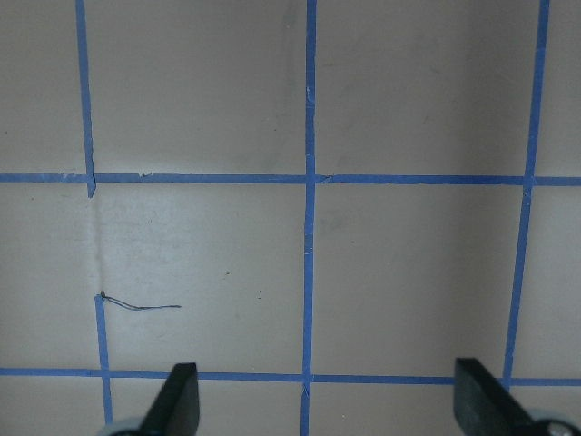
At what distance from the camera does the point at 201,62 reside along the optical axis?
44.9 cm

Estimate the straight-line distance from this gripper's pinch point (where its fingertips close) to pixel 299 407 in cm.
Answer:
39.8

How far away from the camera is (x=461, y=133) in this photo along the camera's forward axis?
45.5cm

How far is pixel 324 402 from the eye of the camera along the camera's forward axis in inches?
20.31

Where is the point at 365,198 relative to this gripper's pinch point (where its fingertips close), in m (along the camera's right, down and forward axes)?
(0.070, -0.079, 0.310)

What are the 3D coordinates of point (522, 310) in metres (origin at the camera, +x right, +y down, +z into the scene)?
(0.267, 0.107, 0.488)

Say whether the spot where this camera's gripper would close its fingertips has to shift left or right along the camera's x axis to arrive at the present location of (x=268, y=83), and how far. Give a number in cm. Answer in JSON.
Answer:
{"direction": "left", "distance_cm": 3.8}

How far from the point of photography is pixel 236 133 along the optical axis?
46.1 centimetres

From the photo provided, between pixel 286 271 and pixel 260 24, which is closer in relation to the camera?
pixel 260 24

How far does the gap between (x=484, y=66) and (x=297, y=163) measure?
220mm

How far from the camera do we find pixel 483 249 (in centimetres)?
47.7

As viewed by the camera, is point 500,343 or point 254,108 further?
point 500,343

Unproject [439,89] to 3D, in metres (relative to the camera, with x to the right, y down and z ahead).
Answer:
(0.156, -0.136, 0.448)

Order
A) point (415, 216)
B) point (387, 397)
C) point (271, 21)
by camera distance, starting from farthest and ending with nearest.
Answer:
point (387, 397), point (415, 216), point (271, 21)

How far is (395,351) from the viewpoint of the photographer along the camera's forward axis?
50.1 centimetres

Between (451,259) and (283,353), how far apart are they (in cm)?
22.5

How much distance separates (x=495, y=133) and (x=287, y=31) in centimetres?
24.7

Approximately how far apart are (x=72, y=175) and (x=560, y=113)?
1.766ft

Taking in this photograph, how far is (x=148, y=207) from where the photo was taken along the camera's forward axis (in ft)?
1.571

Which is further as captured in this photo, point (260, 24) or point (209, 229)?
point (209, 229)

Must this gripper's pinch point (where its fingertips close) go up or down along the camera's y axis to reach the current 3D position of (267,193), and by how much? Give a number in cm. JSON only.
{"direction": "up", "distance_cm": 8.5}

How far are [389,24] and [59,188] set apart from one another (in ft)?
1.323

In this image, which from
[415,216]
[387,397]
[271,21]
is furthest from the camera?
[387,397]

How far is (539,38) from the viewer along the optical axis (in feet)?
1.429

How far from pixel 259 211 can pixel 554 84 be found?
343 millimetres

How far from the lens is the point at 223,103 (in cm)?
45.6

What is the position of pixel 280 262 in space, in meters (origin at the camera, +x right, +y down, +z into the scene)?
(-0.013, 0.051, 0.486)
